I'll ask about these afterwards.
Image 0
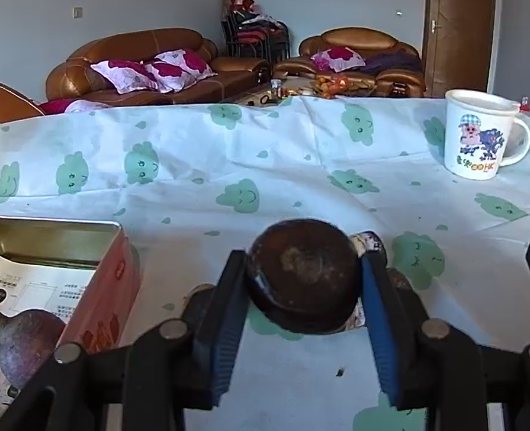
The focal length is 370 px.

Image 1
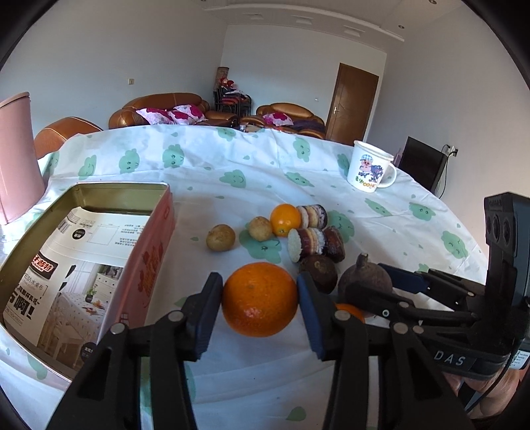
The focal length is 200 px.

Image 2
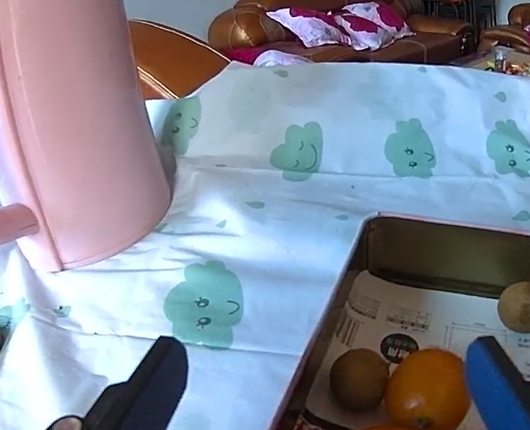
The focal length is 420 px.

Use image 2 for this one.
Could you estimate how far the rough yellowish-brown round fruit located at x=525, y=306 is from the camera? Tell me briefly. Somewhere near 16.9 cm.
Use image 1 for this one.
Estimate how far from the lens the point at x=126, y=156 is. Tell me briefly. Looks like 31.9 cm.
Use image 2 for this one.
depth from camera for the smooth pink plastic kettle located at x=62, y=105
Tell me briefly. Approximately 23.7 cm.
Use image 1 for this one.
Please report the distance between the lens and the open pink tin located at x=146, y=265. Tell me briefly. About 13.5 cm from the camera.
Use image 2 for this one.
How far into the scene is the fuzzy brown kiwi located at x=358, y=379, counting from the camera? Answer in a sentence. The depth is 15.4 cm.
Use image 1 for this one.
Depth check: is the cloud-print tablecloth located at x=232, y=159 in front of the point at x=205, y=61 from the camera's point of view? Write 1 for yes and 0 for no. 1
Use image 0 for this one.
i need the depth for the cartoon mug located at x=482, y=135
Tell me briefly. Roughly 35.9 cm.
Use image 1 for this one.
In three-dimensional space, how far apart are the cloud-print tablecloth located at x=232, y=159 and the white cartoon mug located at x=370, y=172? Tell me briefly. Close to 29.1 cm.
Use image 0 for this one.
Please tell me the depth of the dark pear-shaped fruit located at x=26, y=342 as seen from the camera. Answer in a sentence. It's about 14.7 cm away.
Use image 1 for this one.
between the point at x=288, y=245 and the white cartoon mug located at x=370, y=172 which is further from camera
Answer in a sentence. The white cartoon mug located at x=370, y=172 is further.
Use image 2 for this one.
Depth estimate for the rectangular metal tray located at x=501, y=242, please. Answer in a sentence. Its depth is about 18.4 cm.
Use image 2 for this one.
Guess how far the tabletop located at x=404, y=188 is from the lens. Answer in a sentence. The camera is 30.9 cm from the tabletop located at x=404, y=188.
